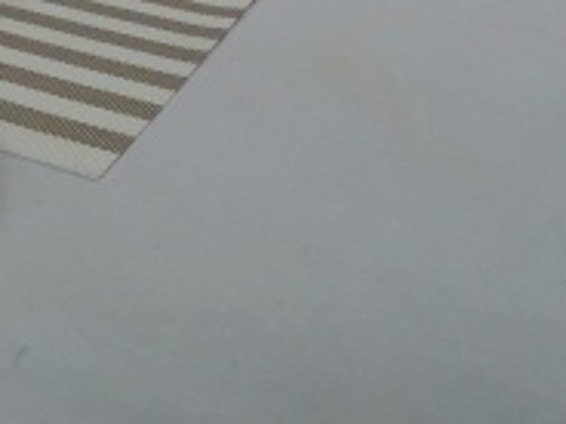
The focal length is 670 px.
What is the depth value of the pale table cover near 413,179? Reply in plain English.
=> The estimated depth of the pale table cover near 413,179 from the camera is 0.231 m.
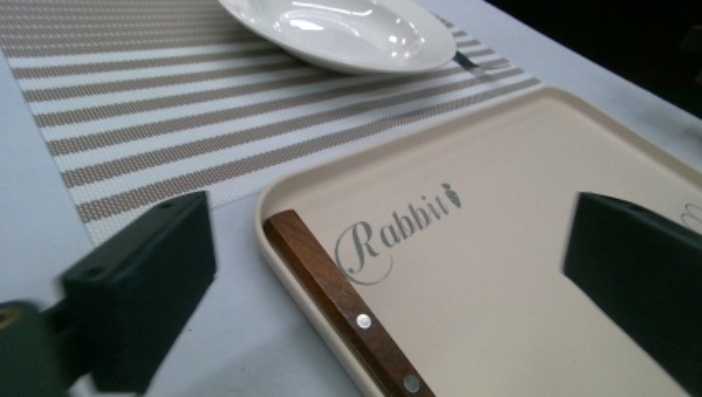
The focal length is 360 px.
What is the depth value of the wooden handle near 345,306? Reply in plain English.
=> The estimated depth of the wooden handle near 345,306 from the camera is 0.141 m.
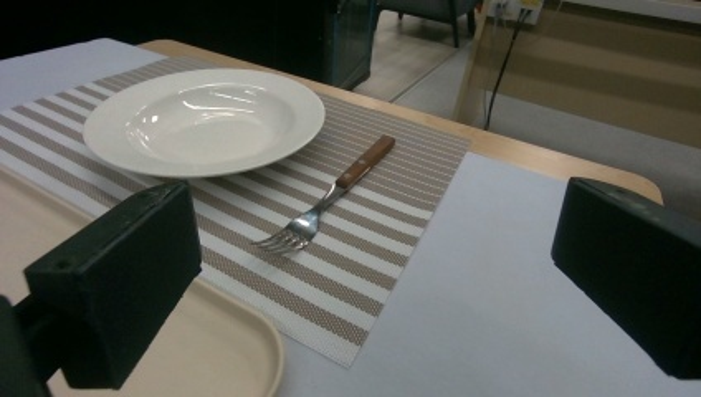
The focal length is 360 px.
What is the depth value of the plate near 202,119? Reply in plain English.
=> The estimated depth of the plate near 202,119 from the camera is 0.385 m.
